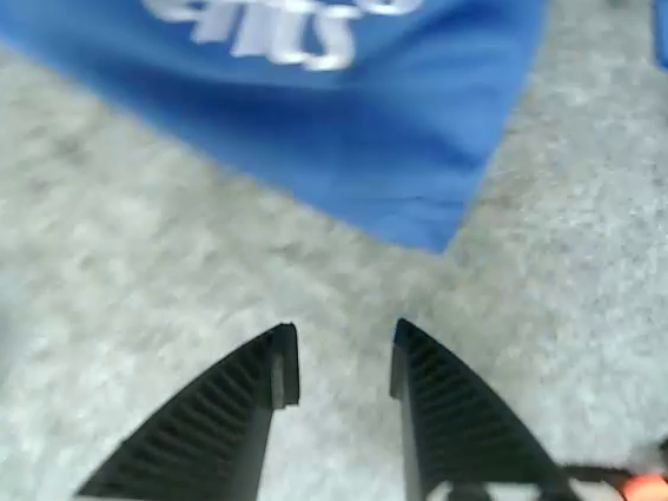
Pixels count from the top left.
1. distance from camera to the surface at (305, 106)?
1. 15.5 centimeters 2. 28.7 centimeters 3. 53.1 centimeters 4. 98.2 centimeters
1
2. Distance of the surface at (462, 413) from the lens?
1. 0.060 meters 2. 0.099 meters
2
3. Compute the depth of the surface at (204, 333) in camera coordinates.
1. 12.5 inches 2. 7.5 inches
2
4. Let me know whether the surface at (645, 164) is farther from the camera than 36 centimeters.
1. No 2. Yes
1
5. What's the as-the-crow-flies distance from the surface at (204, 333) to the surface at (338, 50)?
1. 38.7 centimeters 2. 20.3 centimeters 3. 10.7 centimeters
3
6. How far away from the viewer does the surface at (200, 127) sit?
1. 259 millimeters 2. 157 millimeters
2
